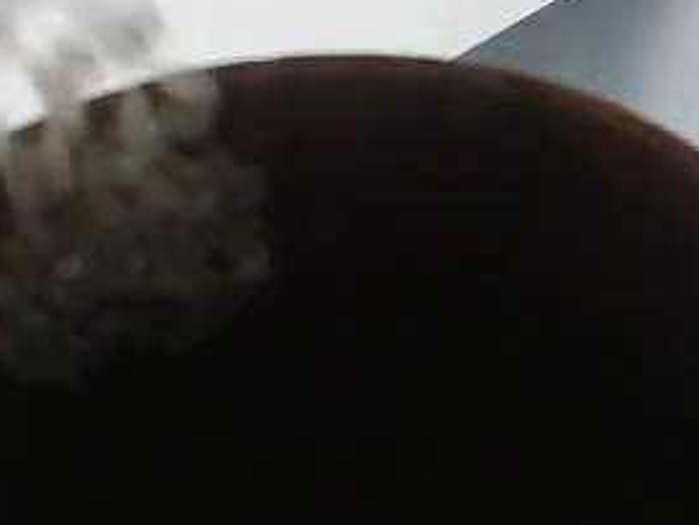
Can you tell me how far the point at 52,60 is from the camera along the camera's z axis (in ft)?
1.04

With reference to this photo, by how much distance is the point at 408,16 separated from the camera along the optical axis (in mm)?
414

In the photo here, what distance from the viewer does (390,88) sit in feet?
0.35

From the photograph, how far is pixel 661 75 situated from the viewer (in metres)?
0.62

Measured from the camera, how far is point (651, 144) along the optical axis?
10.1 cm

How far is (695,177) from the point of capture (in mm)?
99

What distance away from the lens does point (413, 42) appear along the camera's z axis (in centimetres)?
43.9

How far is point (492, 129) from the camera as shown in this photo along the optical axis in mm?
108
